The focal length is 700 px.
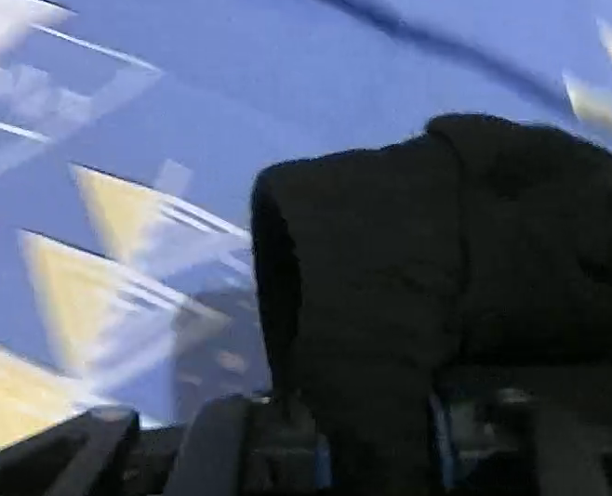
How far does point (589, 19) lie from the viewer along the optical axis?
0.328 metres

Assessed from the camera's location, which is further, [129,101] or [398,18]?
[398,18]

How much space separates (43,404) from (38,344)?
0.020m

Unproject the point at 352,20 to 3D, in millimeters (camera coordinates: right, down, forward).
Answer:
(21, -109, 322)

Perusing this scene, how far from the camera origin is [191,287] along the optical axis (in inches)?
8.84

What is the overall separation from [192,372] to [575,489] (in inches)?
5.89

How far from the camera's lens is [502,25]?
322 millimetres

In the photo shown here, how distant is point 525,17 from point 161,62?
0.180 meters

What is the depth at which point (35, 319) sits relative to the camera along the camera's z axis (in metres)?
0.204

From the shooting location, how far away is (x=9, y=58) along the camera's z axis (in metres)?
0.267

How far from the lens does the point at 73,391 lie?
0.637ft

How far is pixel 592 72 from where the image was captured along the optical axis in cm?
32.1

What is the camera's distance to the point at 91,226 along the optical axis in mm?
229

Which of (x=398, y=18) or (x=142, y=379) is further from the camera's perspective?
(x=398, y=18)

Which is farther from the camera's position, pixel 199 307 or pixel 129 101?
pixel 129 101

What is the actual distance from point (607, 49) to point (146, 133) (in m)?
0.233

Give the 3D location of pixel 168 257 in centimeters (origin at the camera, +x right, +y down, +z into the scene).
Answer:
(-4.6, 0.3, 22.9)

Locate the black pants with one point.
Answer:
(517, 252)
